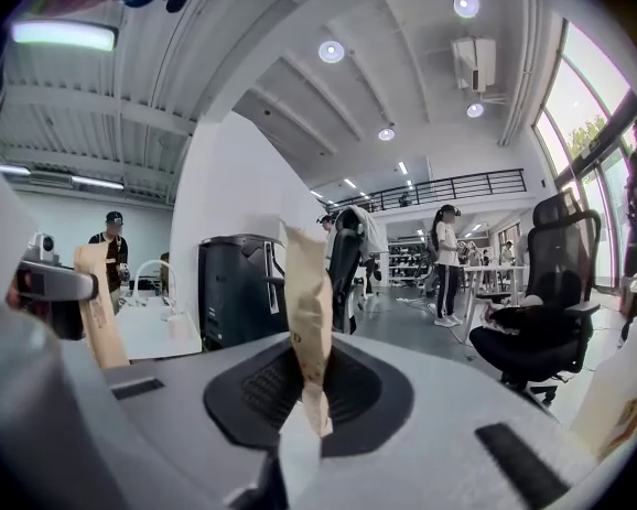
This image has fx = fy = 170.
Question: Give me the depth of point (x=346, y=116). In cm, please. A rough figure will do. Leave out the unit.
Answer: 462

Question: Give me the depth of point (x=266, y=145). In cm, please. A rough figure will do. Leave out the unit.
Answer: 291

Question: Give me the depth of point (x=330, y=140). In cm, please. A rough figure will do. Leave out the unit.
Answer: 587

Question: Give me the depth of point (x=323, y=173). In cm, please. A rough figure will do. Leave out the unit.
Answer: 707

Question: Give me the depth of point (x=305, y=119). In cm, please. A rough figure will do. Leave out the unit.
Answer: 483

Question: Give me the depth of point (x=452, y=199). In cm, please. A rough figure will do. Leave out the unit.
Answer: 396

